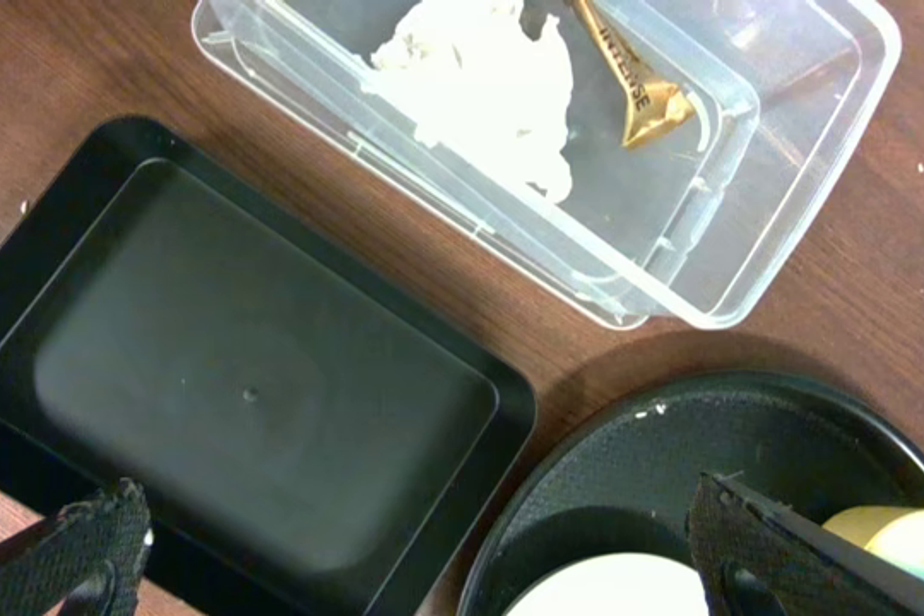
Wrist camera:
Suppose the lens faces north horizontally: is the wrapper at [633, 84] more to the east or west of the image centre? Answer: East.
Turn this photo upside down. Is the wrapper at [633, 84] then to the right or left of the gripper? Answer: Left.
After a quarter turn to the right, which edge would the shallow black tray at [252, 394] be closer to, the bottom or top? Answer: Top.
